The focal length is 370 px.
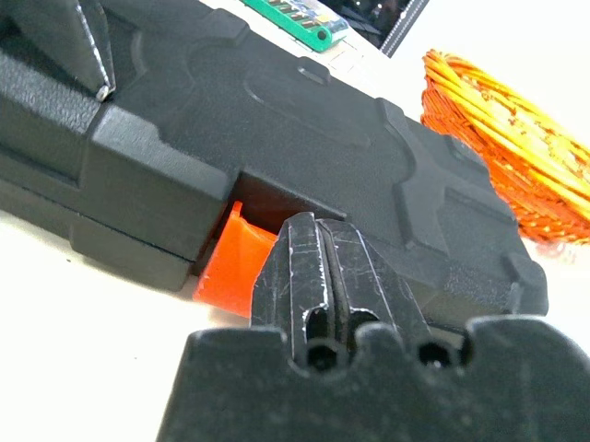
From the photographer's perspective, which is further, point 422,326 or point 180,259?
point 180,259

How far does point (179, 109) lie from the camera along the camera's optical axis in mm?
100

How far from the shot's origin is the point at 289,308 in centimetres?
6.2

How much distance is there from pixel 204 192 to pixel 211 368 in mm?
59

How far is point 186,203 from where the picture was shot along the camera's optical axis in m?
0.10

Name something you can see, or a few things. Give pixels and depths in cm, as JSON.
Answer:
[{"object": "latch", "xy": [232, 266], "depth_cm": 10.8}]

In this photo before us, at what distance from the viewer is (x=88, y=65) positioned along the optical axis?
0.09m

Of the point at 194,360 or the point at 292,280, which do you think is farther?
the point at 292,280

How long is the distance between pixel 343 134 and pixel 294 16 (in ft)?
1.08

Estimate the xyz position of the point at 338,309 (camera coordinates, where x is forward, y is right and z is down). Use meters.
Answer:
(0.064, 0.009, 0.016)

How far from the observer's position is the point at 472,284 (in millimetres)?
115

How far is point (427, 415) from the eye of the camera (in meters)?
0.04

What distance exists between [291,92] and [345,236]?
8.0 cm

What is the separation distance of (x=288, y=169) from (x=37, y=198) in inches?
2.94

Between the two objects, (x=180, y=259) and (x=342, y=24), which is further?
(x=342, y=24)

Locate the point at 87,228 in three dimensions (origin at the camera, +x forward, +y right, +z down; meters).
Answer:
(0.111, -0.062, 0.003)

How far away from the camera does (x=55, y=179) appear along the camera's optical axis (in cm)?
9.9

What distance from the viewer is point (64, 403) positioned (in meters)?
0.09
